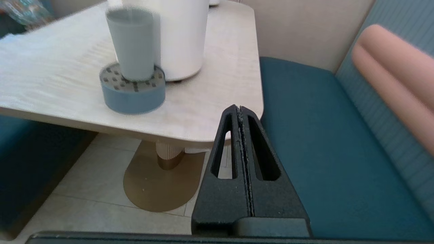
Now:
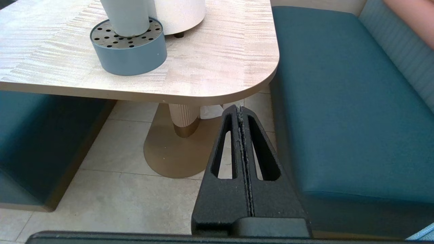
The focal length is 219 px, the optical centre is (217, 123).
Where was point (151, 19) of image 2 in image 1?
[155, 67]
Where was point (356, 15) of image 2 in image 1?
[333, 72]
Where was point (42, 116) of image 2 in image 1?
[27, 136]
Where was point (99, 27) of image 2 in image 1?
[109, 70]
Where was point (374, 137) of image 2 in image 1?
[345, 186]
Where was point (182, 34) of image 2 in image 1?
[180, 81]
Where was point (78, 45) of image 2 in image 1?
[84, 81]
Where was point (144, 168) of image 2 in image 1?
[121, 199]
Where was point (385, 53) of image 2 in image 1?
[356, 109]
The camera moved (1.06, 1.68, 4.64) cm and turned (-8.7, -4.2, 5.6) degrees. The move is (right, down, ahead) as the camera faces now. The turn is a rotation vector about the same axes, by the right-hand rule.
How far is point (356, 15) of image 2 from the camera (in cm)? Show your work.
Match in image 1: (333, 72)
Lens distortion: small
With the camera's turn undone = (333, 72) rotated by (8.7, 4.2, -5.6) degrees = (354, 19)
Disparity in y = 19 − 15 = 4 px, too small to triangulate
Estimated depth ≈ 130.5 cm
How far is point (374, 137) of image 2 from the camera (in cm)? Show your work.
Match in image 1: (345, 186)
Lens distortion: small
With the camera's turn undone = (345, 186) rotated by (8.7, 4.2, -5.6) degrees = (368, 140)
Disparity in x = 368 − 374 = -6 px, too small to triangulate
Estimated depth ≈ 69.0 cm
